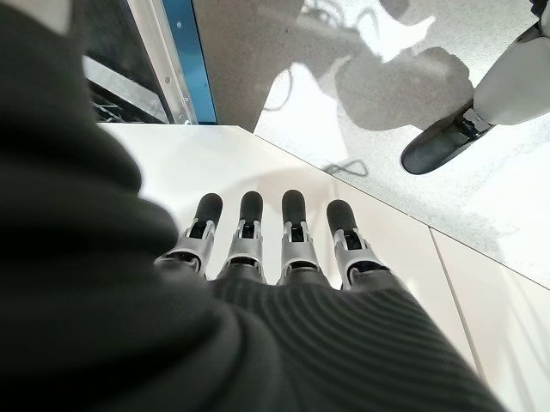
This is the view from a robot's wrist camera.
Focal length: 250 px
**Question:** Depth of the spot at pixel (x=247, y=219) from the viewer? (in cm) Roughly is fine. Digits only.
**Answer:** 12

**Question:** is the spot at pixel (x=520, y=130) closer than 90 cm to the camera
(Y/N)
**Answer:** Y

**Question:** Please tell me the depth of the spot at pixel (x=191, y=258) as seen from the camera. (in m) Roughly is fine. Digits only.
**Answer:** 0.09

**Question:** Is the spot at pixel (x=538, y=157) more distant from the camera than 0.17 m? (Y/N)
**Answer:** Y

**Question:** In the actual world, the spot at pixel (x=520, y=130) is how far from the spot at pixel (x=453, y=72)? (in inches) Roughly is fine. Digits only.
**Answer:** 5

